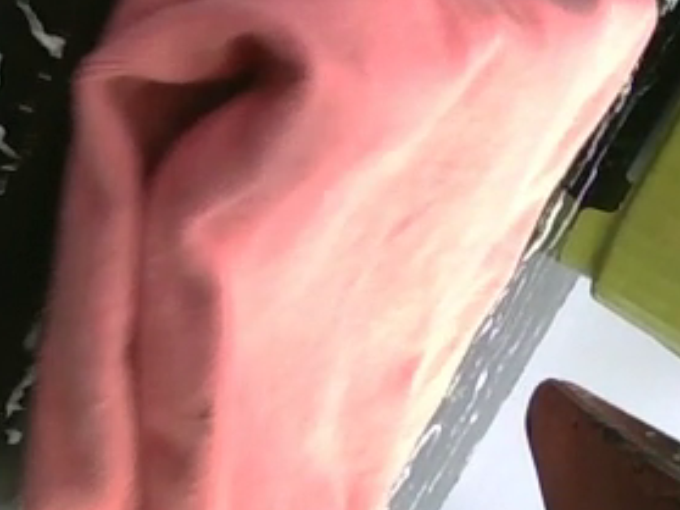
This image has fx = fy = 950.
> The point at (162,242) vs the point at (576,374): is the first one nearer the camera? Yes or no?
yes
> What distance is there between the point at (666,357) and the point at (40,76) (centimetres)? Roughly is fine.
75cm
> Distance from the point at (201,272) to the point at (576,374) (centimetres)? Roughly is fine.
74cm
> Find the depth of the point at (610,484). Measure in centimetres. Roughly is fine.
12cm
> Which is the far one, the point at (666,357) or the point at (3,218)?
the point at (666,357)
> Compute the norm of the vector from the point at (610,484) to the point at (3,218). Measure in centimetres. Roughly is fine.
9cm
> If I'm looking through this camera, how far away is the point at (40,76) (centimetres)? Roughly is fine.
12cm
